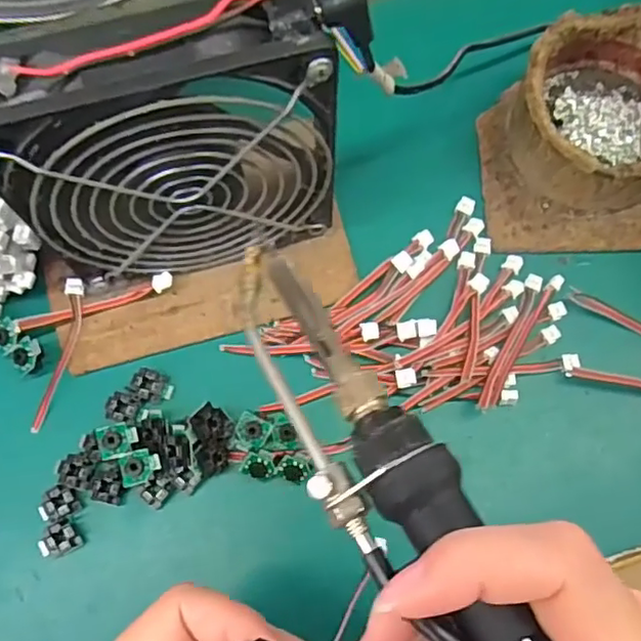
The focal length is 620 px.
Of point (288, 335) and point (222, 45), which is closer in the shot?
point (222, 45)

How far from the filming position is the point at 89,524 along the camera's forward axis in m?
0.269

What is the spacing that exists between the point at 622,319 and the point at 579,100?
4.36 inches

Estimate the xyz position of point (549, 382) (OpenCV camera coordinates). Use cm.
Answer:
(10.8, 3.1, 29.0)

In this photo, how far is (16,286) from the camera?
0.943ft

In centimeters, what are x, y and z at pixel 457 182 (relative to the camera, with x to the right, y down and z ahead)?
(6.8, -6.5, 32.4)

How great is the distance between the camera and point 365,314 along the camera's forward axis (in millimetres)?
296

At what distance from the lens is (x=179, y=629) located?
162 millimetres

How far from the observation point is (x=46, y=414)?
28.6 cm

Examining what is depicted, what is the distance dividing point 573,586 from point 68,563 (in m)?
0.230

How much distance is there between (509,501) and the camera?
27.1 centimetres

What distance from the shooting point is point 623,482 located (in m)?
0.277

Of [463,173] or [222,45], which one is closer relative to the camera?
[222,45]

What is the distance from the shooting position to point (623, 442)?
282mm

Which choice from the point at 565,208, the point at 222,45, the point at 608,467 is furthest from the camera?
the point at 565,208

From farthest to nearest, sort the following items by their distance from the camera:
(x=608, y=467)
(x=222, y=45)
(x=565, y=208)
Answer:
(x=565, y=208), (x=608, y=467), (x=222, y=45)

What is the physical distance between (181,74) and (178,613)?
15.7cm

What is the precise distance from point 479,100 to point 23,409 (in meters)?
0.271

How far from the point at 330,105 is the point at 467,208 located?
0.114 m

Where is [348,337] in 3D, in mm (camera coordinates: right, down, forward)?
(13, 10, 293)

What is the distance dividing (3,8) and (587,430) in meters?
0.353

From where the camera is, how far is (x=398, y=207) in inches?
12.67
